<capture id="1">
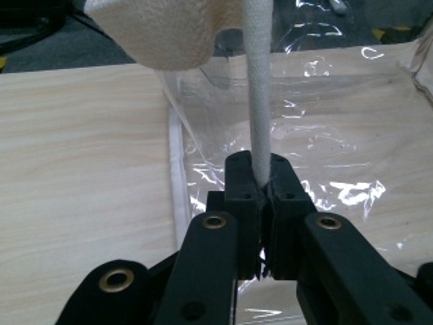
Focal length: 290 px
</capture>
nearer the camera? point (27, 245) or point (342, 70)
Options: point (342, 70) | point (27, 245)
point (27, 245)
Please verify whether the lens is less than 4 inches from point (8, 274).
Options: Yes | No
No
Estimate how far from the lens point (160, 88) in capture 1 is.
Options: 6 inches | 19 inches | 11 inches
11 inches
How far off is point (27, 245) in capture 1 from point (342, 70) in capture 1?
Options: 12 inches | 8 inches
12 inches
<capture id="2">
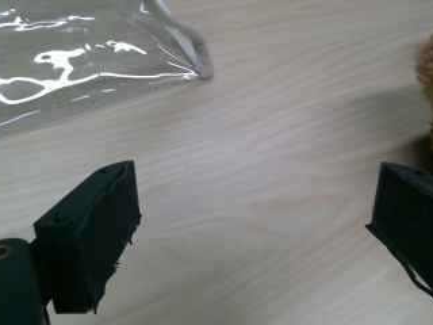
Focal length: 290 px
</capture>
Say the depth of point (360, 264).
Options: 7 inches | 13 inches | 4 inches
7 inches
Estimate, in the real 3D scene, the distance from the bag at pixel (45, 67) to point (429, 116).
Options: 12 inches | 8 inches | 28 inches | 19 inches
12 inches
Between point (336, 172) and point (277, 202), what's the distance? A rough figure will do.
2 inches.
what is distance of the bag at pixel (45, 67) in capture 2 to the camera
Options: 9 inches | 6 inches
9 inches
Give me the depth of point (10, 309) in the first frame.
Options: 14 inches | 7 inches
7 inches
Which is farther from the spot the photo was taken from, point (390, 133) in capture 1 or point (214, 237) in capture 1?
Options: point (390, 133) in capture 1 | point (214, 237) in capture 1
point (390, 133) in capture 1
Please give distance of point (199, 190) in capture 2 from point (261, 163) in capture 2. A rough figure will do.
2 inches.
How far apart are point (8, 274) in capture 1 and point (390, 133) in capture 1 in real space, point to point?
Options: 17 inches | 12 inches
12 inches
